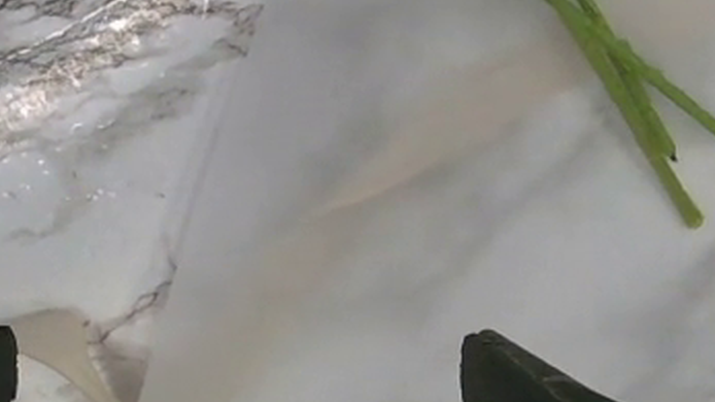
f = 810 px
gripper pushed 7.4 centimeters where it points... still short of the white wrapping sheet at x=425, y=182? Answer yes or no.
yes
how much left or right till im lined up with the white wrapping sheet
right: 6.5 centimeters
